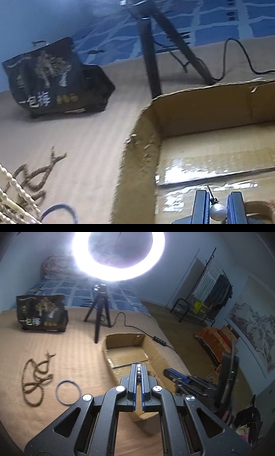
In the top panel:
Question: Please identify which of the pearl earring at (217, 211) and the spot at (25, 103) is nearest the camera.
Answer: the pearl earring at (217, 211)

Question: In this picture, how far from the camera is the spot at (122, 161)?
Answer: 24.5cm

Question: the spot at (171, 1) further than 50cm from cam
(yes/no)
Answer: yes

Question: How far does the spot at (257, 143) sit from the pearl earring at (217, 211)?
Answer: 18.3cm

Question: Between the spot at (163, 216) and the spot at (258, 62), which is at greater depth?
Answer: the spot at (258, 62)

